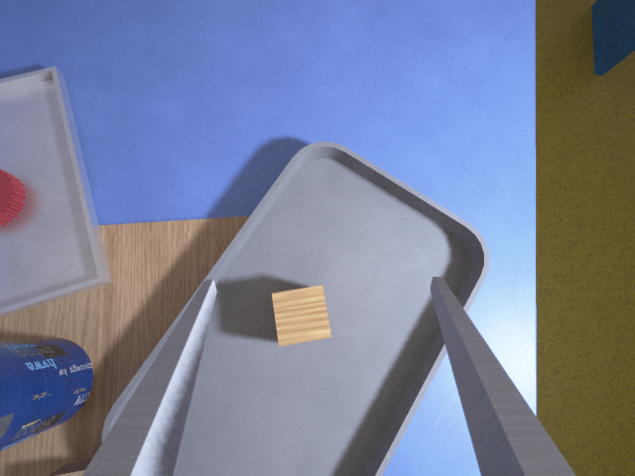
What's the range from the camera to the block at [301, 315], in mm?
265
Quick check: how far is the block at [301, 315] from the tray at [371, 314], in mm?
72
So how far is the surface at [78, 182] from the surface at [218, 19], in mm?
214
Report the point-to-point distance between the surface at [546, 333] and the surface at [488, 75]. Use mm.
1057
